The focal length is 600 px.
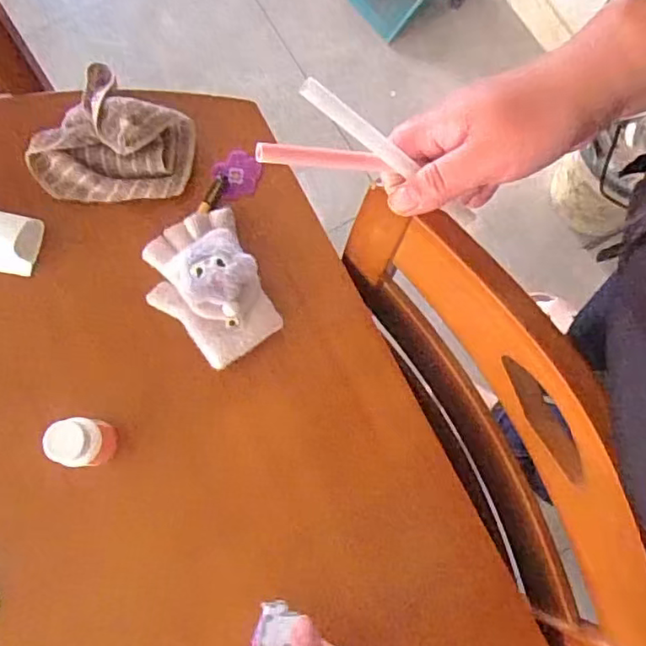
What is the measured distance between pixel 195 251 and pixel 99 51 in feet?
3.530

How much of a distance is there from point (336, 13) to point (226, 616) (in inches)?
50.90

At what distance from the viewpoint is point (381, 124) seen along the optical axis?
137.9 cm

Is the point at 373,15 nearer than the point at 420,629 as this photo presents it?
No

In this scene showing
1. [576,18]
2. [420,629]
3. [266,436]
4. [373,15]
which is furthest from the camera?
[576,18]

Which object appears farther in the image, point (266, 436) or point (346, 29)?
point (346, 29)

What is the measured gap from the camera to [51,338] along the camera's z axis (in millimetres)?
517

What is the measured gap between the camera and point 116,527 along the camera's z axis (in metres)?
0.486

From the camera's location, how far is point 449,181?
32.1 cm

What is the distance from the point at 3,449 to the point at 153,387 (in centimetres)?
13.3

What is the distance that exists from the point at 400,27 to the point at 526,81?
1.181 meters

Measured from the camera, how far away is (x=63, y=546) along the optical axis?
1.580ft

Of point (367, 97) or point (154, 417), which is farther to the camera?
point (367, 97)

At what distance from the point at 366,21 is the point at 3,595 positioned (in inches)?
51.81

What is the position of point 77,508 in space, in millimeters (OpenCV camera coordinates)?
(-200, 151, 489)

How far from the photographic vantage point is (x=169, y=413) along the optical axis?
1.651ft

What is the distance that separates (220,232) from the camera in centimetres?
49.6

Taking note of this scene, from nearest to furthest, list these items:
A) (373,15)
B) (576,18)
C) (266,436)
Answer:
(266,436)
(373,15)
(576,18)

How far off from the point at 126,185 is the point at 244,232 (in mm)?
110

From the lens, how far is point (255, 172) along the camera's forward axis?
539mm

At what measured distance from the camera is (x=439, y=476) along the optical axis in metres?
0.485

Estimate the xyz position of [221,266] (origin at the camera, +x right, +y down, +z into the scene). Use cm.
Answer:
(-8.0, -4.5, 47.6)

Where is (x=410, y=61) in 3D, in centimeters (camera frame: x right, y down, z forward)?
(19.7, -59.1, 135.8)
